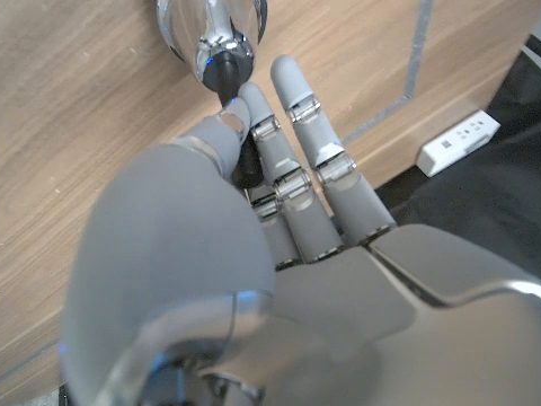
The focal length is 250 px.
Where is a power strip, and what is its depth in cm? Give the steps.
Pixel: (461, 138)
Edge pixels: (448, 130), (465, 155)
Apparent span = √((465 - 448)² + (155 - 130)²) = 30 px
Physical span ≈ 6.6 cm
Depth = focal length × physical span / apparent span = 250 × 6.6 / 30 = 55.0 cm
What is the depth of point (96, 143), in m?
0.25
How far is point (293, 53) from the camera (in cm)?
26.2
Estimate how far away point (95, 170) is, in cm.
27.0
